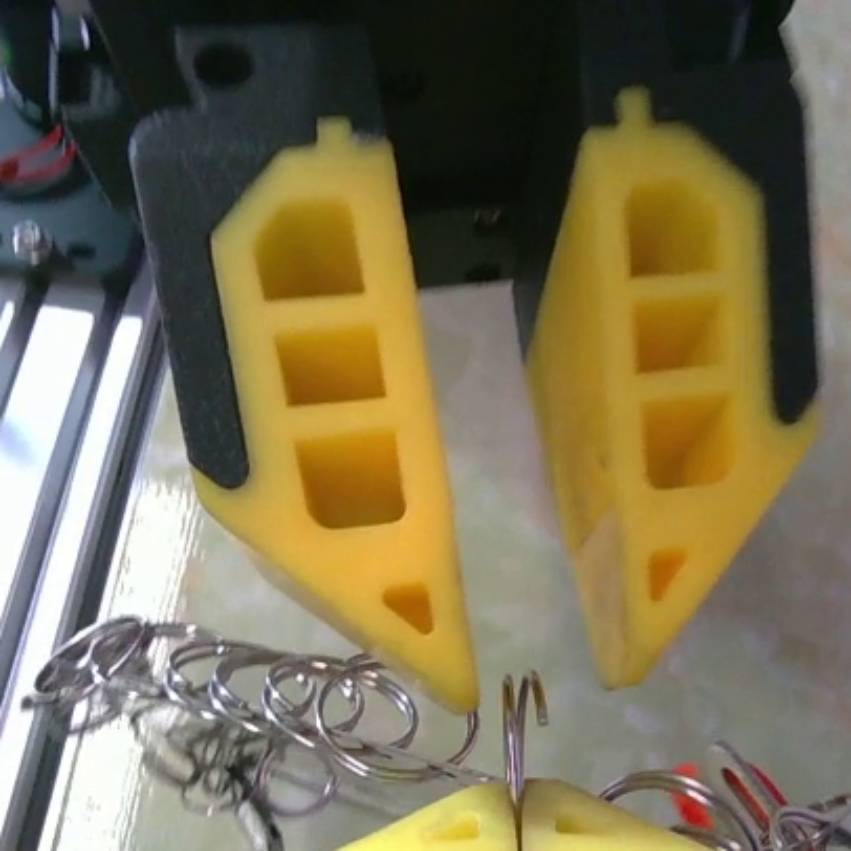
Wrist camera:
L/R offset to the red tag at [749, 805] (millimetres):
right: 79
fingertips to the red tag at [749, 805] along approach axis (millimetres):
131
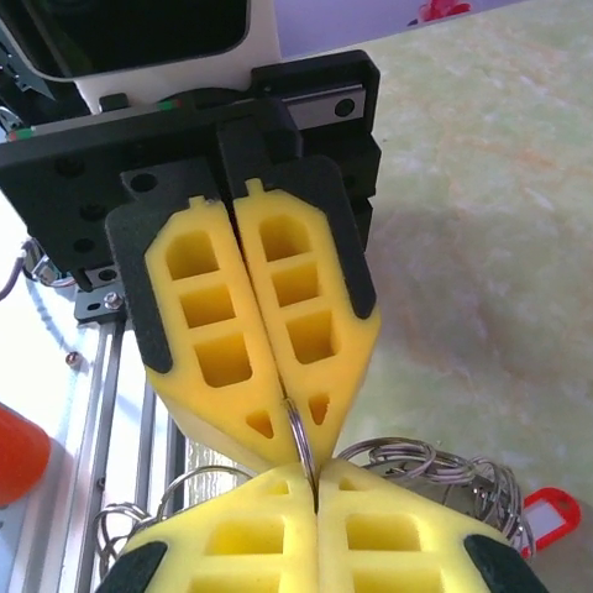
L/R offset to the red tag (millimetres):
right: 115
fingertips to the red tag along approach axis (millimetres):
97
